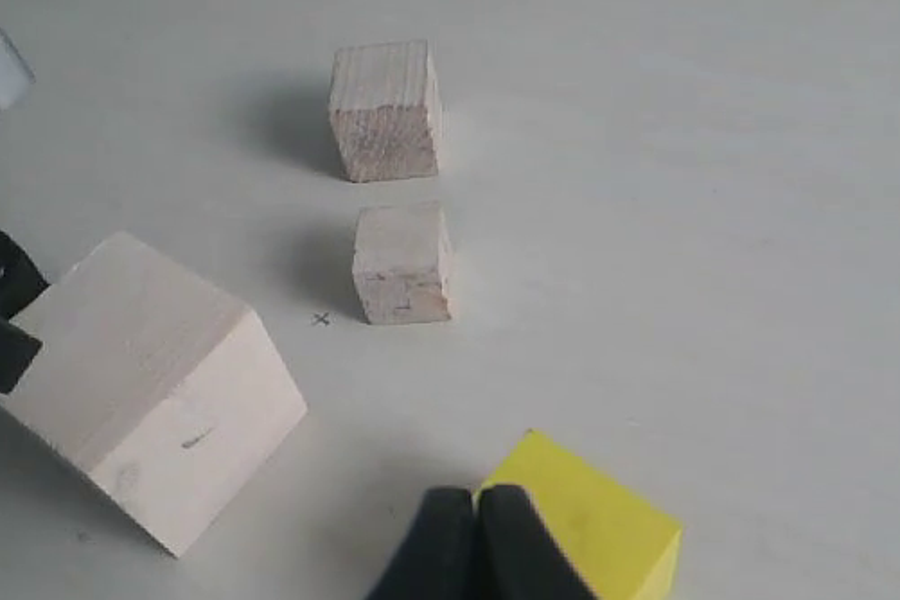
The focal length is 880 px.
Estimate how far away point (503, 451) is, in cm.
36.9
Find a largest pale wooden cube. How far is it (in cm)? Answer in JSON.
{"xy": [153, 387], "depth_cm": 31.3}
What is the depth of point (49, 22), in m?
0.592
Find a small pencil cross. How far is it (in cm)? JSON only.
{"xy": [320, 318], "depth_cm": 42.3}
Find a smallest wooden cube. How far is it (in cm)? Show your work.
Position in the image: (403, 264)
Edges: (399, 209), (403, 324)
Size in pixels = √((403 − 399)² + (324 − 209)²) = 115 px
Physical size ≈ 5.3 cm
Distance from the camera = focal length × physical size / size in pixels = 880 × 5.3 / 115 = 40.6 cm
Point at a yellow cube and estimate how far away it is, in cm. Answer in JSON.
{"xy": [602, 527], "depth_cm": 28.1}
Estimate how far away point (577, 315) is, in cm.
40.3
